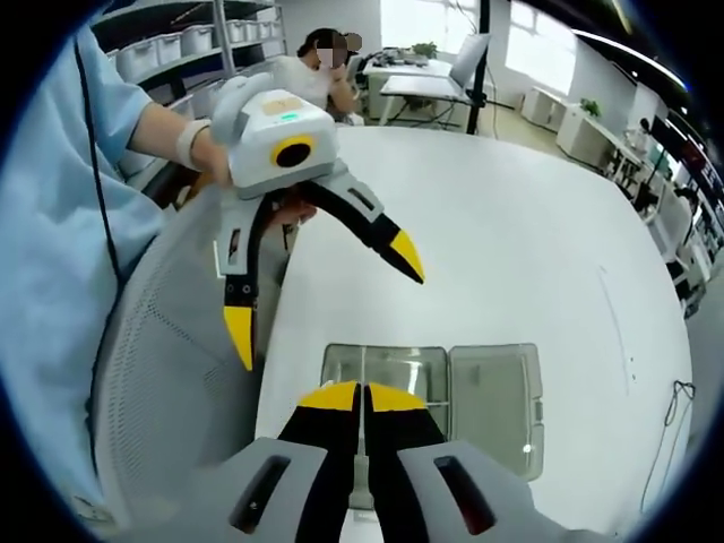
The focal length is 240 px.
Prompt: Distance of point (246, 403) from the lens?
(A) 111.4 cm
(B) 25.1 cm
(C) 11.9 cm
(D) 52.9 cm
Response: B

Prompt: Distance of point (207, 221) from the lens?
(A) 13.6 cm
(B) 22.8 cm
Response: B

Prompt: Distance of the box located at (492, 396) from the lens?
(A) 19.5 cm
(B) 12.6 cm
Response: A

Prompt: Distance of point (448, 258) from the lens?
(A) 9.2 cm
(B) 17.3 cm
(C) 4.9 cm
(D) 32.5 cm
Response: D

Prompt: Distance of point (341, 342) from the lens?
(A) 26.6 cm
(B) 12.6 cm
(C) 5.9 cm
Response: A

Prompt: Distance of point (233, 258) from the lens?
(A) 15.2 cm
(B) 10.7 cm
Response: A

